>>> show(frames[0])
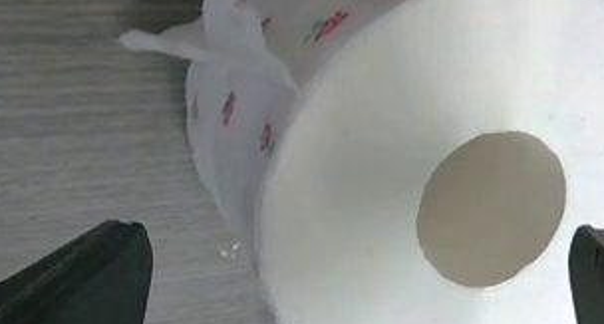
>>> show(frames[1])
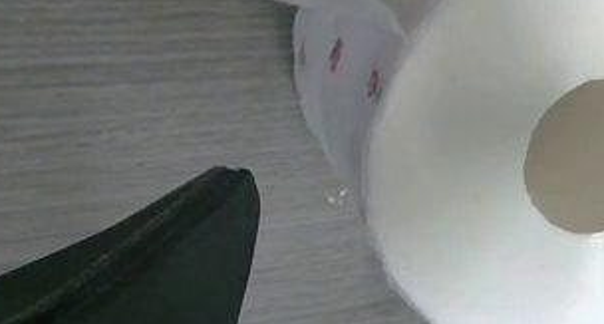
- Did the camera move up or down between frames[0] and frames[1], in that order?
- Down
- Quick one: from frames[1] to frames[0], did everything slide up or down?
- Down
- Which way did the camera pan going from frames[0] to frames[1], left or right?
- Left
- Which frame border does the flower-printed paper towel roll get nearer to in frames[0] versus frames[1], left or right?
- Left
